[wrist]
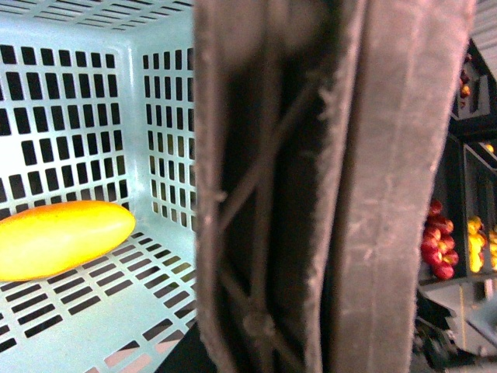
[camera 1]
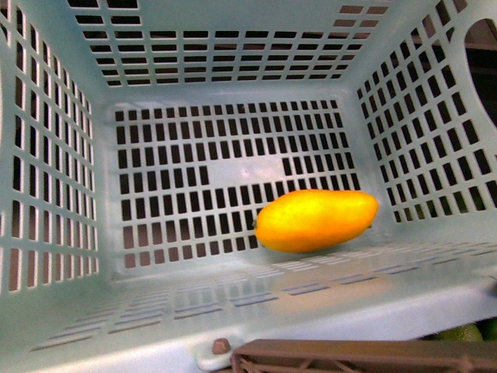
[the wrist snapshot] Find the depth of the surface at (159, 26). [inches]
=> 10.1 inches.
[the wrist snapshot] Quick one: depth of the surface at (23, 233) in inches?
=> 9.3 inches.
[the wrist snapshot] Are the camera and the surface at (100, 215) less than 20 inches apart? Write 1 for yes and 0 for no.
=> 1
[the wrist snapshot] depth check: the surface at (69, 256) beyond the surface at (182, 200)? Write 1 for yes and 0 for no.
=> 0
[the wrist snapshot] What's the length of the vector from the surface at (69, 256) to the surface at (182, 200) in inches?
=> 4.3 inches.
